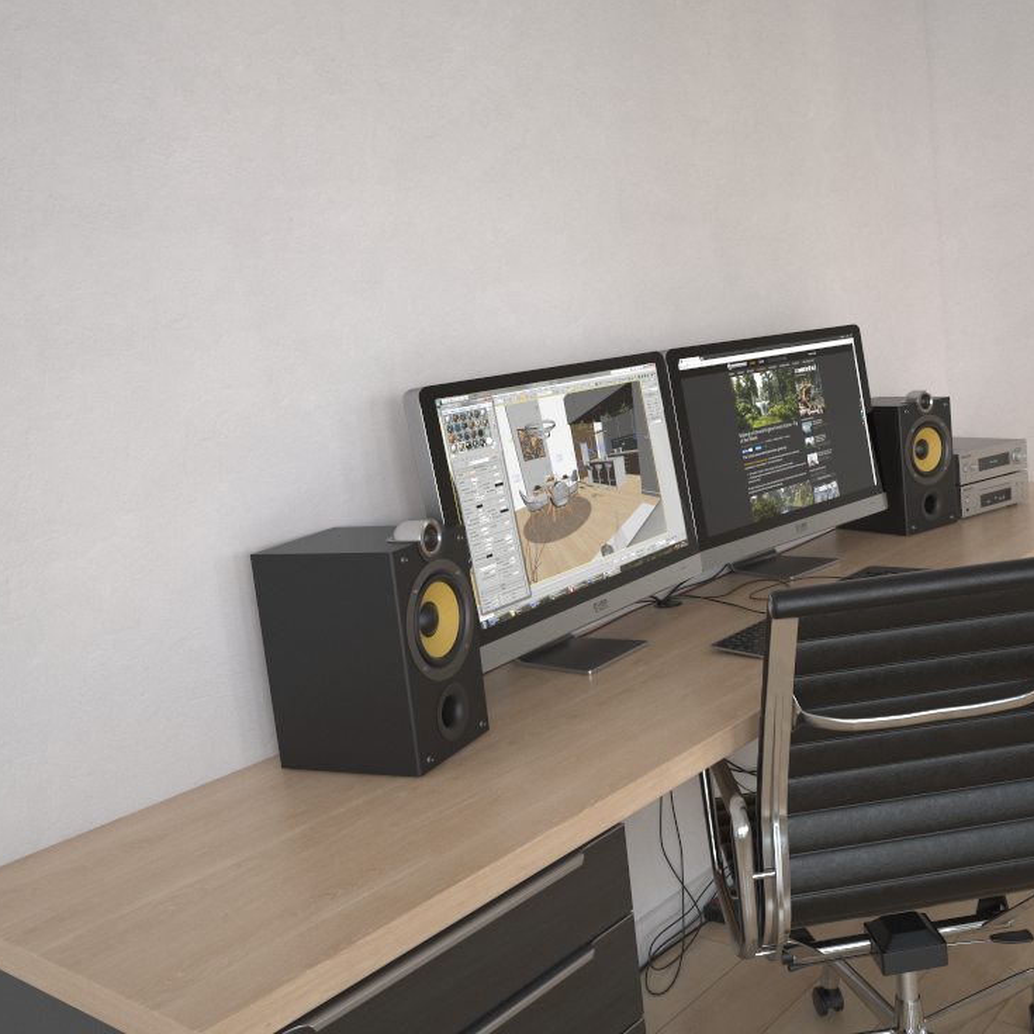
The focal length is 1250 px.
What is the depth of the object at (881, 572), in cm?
265.7
